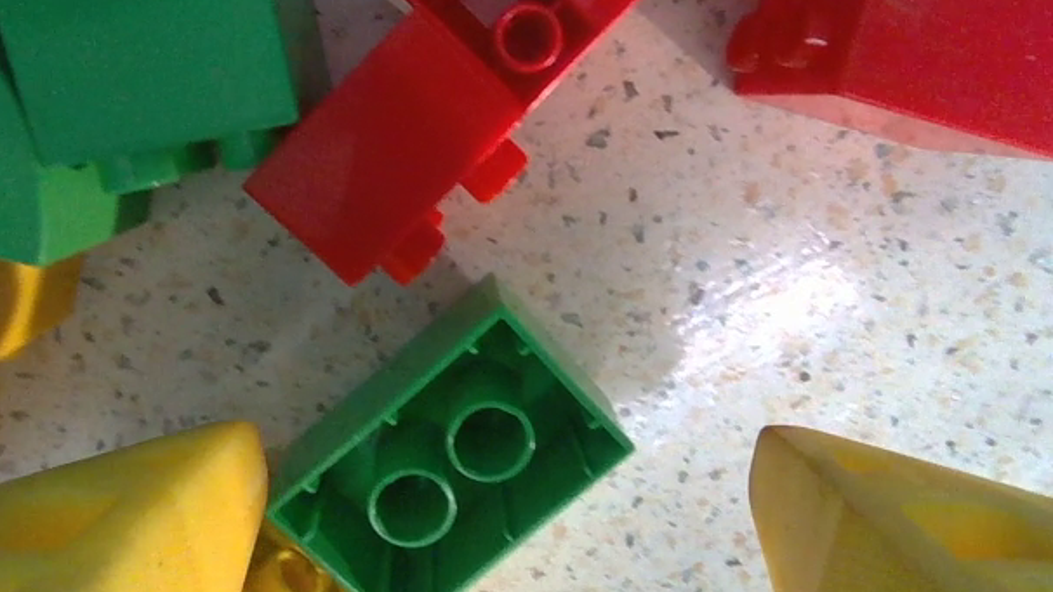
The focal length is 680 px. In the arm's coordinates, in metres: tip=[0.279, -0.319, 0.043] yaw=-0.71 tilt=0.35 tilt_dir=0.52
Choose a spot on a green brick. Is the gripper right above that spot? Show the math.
Green brick: pixel (454, 481)
Going straight down, the gripper lands at: (499, 431)
Gap right in the picture ~ -0.007 m
Gap up in the picture ~ -0.010 m
Picture right, in the arm's axes = (cos(yaw), sin(yaw)) = (cos(-0.71), sin(-0.71)) = (0.758, -0.652)
Picture up, in the arm's axes = (-sin(yaw), cos(yaw)) = (0.652, 0.758)
Move = gap right * picture right + gap up * picture up = -0.007 * (0.758, -0.652) + (-0.010) * (0.652, 0.758) = (-0.012, -0.003) m
New position = tip + move = (0.279, -0.319) + (-0.012, -0.003) = (0.267, -0.322) m
Distance to move = sqrt((-0.012)**2 + (-0.003)**2) = 0.012 m
Lined up (within 0.02 m)? 0.012 < 0.02, so yes
